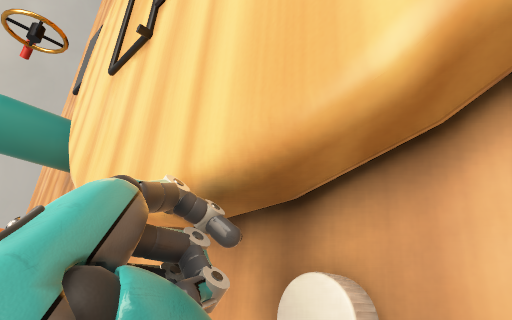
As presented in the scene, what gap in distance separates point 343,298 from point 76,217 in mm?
79

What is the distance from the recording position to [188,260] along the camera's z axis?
103 millimetres

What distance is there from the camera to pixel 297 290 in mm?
114

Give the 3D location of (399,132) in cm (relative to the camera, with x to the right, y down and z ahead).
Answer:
(4.5, -0.9, 10.2)

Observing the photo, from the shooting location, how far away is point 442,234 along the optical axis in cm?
10.0

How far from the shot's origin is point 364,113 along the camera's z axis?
94 mm

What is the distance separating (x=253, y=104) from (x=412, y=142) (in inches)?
2.31

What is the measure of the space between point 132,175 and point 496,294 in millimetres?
162

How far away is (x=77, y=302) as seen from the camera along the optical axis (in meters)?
0.049

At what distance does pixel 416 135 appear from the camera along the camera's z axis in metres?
0.110

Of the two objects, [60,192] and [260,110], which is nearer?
[260,110]

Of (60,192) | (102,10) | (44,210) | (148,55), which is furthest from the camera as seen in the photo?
(102,10)

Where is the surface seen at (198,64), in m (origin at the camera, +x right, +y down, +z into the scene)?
(-0.029, -0.047, 0.162)

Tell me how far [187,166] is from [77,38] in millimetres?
1433

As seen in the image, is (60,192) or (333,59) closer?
(333,59)

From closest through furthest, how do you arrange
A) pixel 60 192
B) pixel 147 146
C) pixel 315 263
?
1. pixel 315 263
2. pixel 147 146
3. pixel 60 192

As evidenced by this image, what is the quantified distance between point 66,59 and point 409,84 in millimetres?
1443

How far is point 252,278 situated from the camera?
0.496 ft

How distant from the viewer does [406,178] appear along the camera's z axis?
114mm

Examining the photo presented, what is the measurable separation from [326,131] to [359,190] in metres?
0.038

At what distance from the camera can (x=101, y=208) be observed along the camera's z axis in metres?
0.068

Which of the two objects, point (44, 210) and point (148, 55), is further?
point (148, 55)

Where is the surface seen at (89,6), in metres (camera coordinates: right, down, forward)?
(-0.697, -0.642, 1.364)
